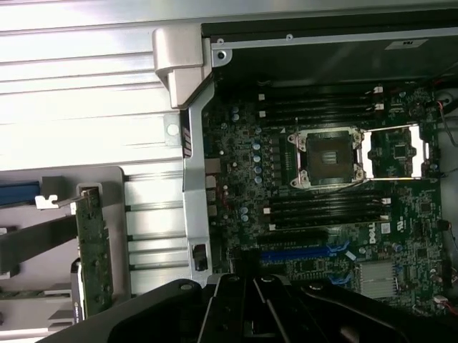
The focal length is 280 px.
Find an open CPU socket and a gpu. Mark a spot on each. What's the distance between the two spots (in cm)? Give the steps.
Open CPU socket: pixel (330, 156), depth ≈ 35.0 cm
Gpu: pixel (92, 250), depth ≈ 30.5 cm
Gap in the image plane ≈ 29.4 cm
Depth gap = 35.0 − 30.5 = 4.5 cm
Straight-line distance = √(gap in the image plane² + depth gap²) = √(29.4² + 4.5²) = 29.7 cm
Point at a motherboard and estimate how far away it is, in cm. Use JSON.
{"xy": [285, 215], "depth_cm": 34.8}
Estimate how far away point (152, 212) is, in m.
0.37
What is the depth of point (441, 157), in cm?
35.8
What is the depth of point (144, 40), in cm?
35.8
